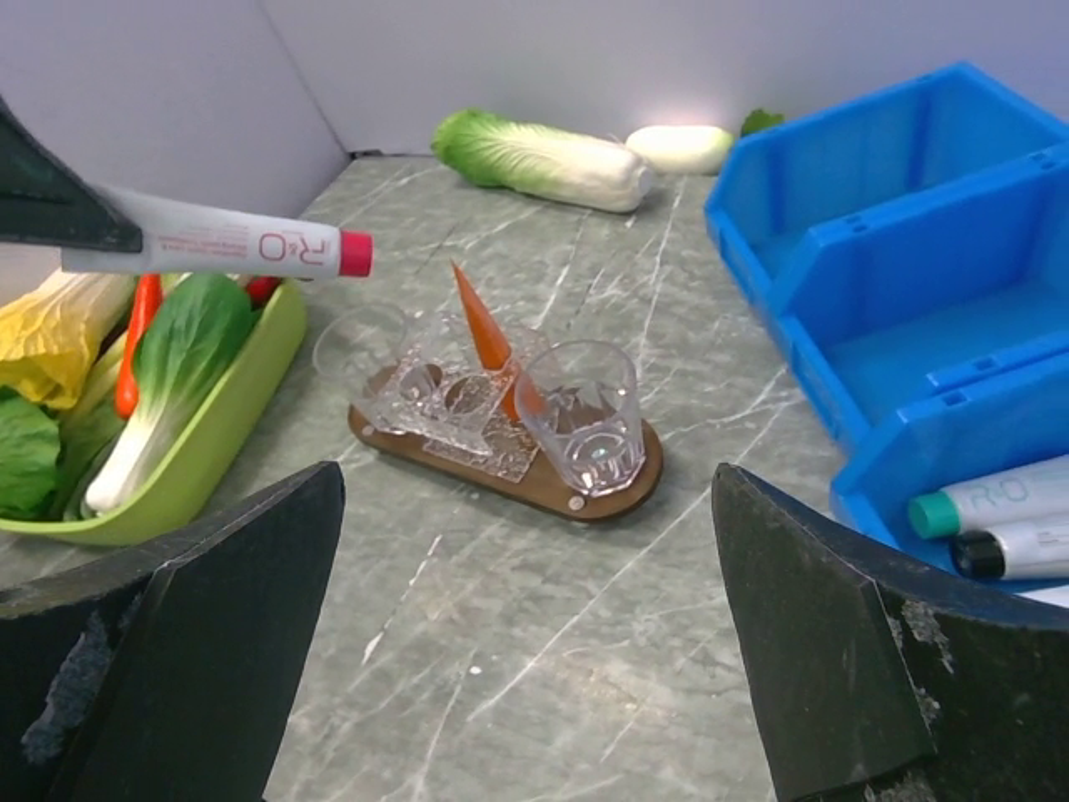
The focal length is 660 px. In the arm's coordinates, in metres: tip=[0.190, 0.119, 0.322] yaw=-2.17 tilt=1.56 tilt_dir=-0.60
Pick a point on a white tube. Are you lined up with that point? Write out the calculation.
White tube: at (1029, 492)
Going straight down, the gripper lands at: (696, 759)
Error right in the image ≈ 0.226 m
Error up in the image ≈ 0.132 m
Image right, in the arm's axes = (cos(yaw), sin(yaw)) = (cos(-2.17), sin(-2.17)) = (-0.564, -0.826)
Image up, in the arm's axes = (-sin(yaw), cos(yaw)) = (0.826, -0.564)
Move = error right × image right + error up × image up = 0.226 × (-0.564, -0.826) + 0.132 × (0.826, -0.564) = (-0.018, -0.261) m
Target = tip + move = (0.190, 0.119) + (-0.018, -0.261) = (0.172, -0.142) m
Distance to move = √((-0.018)² + (-0.261)²) = 0.262 m
Lined up (within 0.02 m)? 0.262 ≥ 0.02, so no
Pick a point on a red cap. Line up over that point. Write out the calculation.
Red cap: at (358, 246)
Going straight down, the gripper lands at: (696, 759)
Error right in the image ≈ -0.139 m
Error up in the image ≈ 0.238 m
Image right, in the arm's axes = (cos(yaw), sin(yaw)) = (cos(-2.17), sin(-2.17)) = (-0.564, -0.826)
Image up, in the arm's axes = (-sin(yaw), cos(yaw)) = (0.826, -0.564)
Move = error right × image right + error up × image up = -0.139 × (-0.564, -0.826) + 0.238 × (0.826, -0.564) = (0.275, -0.019) m
Target = tip + move = (0.190, 0.119) + (0.275, -0.019) = (0.465, 0.100) m
Distance to move = √(0.275² + (-0.019)²) = 0.276 m
Already lined up (within 0.02 m)? 0.276 ≥ 0.02, so no
